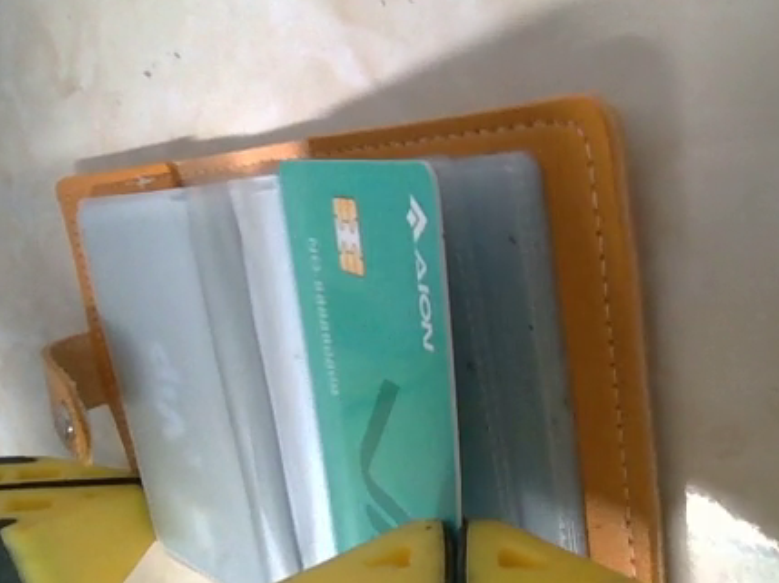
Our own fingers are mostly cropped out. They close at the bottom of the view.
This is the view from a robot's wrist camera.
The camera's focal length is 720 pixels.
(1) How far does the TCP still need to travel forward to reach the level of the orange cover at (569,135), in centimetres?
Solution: about 2.5 centimetres
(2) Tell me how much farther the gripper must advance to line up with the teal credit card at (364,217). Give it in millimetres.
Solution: about 25 millimetres
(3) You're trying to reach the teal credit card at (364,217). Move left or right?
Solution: left
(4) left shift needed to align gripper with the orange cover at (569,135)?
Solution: no
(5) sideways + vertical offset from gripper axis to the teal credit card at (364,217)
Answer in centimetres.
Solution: 1.3 centimetres left; 3.8 centimetres up
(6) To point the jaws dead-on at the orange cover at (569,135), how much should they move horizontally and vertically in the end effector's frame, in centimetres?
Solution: 1.5 centimetres right; 5.0 centimetres up
